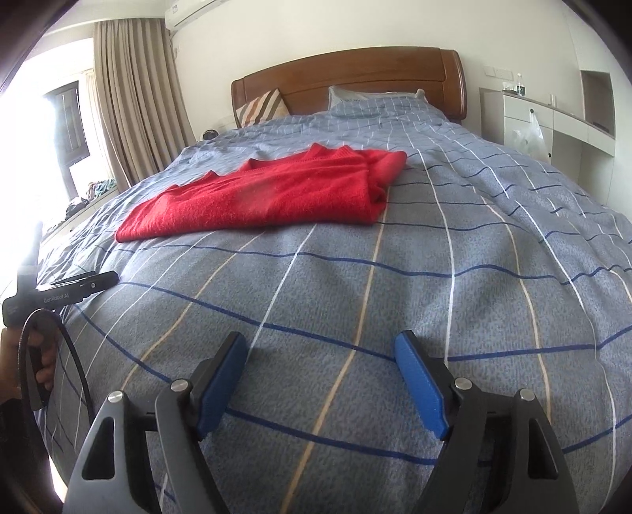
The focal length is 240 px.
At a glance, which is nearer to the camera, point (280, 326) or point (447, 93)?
point (280, 326)

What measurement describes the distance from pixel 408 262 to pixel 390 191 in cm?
13.2

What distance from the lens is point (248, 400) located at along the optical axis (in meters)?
0.082

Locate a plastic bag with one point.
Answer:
(530, 135)

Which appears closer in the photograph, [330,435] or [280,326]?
[330,435]

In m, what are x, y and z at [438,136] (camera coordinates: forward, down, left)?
(0.487, -0.336, -0.296)

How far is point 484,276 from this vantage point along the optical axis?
11.3 centimetres

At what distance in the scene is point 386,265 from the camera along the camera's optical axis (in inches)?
5.33

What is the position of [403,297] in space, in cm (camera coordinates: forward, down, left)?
(11.3, 1.2, -4.1)

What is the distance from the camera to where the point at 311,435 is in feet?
0.222

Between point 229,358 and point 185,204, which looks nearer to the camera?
point 229,358

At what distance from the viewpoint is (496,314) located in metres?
0.092

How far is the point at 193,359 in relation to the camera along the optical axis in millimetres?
100

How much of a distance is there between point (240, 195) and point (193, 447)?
0.203 m

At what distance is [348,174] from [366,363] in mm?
176

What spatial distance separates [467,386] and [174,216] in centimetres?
27.6

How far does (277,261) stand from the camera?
154 mm

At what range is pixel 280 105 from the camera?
1504 mm
